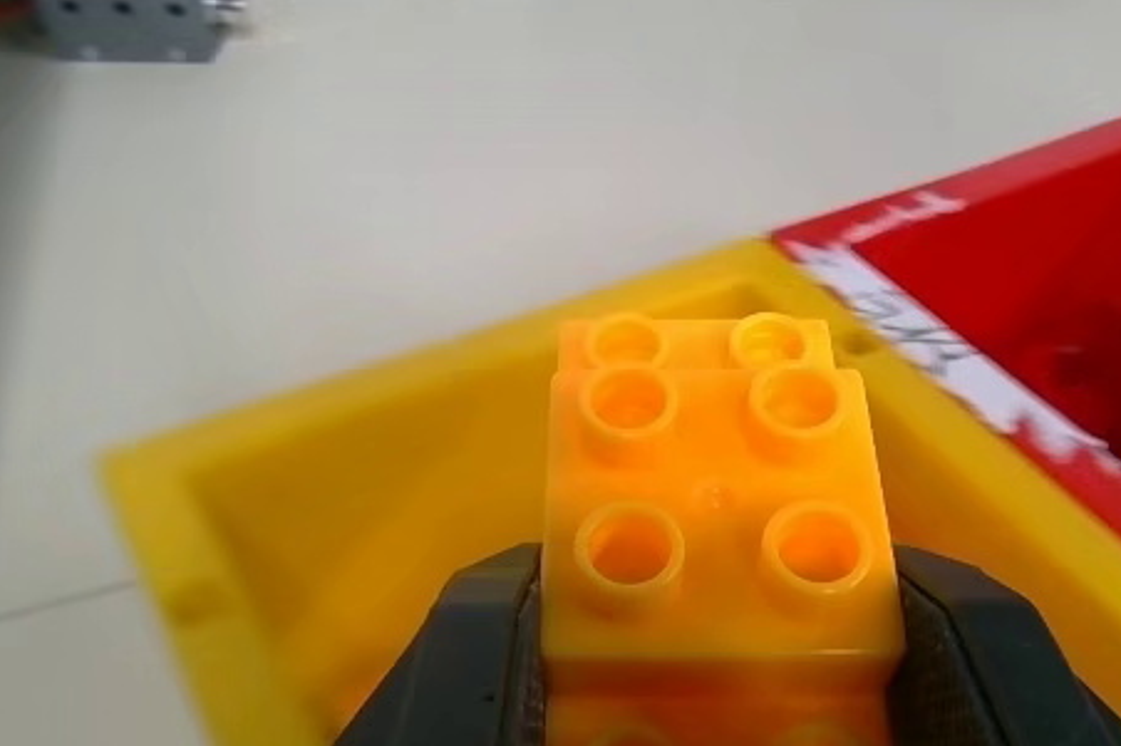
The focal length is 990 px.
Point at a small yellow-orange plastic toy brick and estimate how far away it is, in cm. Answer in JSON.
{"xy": [725, 576], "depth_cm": 9.0}
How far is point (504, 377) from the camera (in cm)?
16.0
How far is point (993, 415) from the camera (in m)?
0.16
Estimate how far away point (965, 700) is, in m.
0.07
